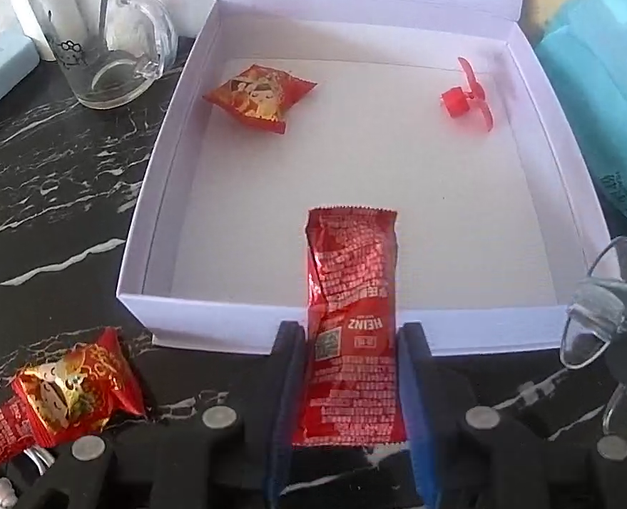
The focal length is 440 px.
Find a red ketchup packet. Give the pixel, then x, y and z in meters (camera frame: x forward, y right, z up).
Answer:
(352, 320), at (0.123, 0.011, -0.019)

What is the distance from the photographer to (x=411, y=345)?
10.4 cm

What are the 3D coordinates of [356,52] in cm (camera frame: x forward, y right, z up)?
(30.5, 3.0, 15.2)

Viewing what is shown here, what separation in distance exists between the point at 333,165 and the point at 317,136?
26 millimetres

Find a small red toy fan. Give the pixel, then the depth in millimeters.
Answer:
(470, 104), 291 millimeters

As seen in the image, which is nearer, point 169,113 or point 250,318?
point 250,318

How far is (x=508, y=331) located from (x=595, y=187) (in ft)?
0.50

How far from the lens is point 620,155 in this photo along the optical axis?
0.22m

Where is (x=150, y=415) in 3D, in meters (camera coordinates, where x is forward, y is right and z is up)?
(0.197, -0.081, -0.080)

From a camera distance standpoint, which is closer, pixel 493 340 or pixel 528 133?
pixel 493 340

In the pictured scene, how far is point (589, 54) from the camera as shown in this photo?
215mm

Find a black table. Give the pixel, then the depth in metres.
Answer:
[8,214], 0.248 metres

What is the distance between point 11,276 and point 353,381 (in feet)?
0.75

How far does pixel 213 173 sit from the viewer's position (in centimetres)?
25.9

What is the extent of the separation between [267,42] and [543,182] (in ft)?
0.72

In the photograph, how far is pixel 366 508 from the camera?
0.18 metres

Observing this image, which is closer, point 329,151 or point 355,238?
point 355,238

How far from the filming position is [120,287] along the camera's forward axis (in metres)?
0.17

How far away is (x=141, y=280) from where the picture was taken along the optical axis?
0.18 m

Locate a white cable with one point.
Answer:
(3, 484)

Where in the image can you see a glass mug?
(103, 28)

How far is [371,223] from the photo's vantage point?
0.448ft
